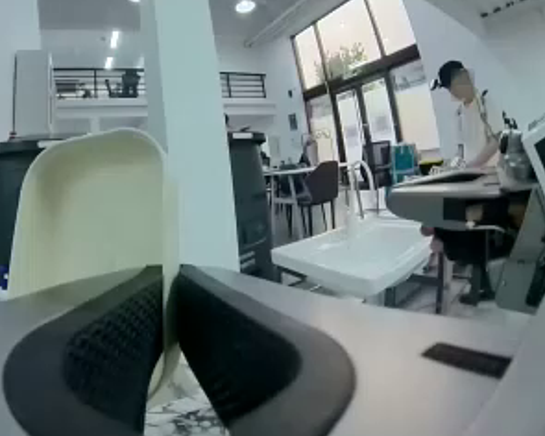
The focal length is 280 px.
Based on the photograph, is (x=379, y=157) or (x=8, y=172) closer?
(x=8, y=172)

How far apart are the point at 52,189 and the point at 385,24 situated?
6618 mm

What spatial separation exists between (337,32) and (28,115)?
6366 mm

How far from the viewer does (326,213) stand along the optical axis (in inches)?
138.92

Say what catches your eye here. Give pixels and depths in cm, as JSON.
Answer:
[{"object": "soap dish", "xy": [93, 205], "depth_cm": 11.6}]

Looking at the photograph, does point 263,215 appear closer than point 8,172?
No

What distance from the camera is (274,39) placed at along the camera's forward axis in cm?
613.0

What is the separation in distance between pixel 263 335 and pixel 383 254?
3.847 ft

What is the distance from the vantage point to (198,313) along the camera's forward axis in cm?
10.7

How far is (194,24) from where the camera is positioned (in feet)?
2.488

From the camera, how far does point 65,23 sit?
332.4 centimetres

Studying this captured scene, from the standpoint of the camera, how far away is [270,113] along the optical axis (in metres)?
6.248

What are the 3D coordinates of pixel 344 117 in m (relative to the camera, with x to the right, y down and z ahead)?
(1.651, -2.078, 6.075)

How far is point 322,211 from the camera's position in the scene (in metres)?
3.403

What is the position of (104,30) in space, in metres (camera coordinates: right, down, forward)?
(-3.201, -3.700, 3.994)

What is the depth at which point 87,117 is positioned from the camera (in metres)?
4.195

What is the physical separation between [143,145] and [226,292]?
0.235ft

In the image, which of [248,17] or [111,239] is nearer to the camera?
[111,239]
